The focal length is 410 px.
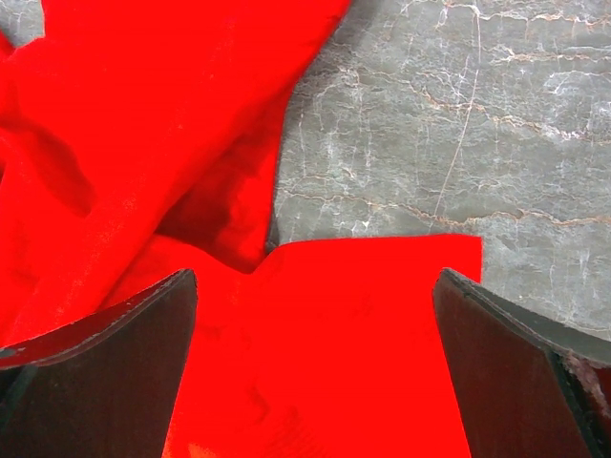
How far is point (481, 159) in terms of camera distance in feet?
0.718

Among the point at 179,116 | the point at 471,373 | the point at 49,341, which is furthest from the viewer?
the point at 179,116

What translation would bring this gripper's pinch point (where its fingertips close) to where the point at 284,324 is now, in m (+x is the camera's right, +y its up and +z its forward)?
(-0.015, -0.034, 0.071)

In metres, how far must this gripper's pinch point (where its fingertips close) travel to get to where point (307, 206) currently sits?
0.084

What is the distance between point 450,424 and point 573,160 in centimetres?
15.4

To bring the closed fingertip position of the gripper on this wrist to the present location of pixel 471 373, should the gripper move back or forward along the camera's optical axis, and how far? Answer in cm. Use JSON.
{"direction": "back", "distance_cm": 3.7}

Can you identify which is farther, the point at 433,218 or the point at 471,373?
the point at 433,218

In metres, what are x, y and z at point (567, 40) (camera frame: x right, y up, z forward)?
(0.140, 0.101, 0.215)

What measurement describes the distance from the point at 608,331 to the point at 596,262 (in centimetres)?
3.7

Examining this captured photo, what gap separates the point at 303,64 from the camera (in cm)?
20.2

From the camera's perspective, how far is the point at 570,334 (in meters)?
0.086

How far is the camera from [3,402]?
0.195 feet

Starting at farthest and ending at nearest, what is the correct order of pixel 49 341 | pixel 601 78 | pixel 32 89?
1. pixel 32 89
2. pixel 601 78
3. pixel 49 341

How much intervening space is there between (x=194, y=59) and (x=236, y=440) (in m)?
0.202

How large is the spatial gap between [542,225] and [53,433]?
226mm

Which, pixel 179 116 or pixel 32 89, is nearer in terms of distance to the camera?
pixel 179 116

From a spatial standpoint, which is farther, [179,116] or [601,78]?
[601,78]

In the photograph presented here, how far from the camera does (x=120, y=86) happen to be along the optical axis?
23.2 centimetres

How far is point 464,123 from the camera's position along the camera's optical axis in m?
0.220

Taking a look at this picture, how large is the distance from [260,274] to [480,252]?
11.5 cm

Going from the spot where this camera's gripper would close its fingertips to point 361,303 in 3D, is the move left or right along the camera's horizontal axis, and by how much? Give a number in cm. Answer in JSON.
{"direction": "right", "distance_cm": 2.7}

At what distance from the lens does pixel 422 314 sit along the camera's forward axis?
21.6 centimetres

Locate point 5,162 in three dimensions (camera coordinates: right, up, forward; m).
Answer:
(-0.156, 0.035, 0.218)

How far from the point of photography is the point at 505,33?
21.8cm

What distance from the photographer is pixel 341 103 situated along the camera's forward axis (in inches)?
8.92

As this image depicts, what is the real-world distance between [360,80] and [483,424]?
0.592 ft

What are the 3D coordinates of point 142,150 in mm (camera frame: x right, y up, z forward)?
(-90, 44, 231)
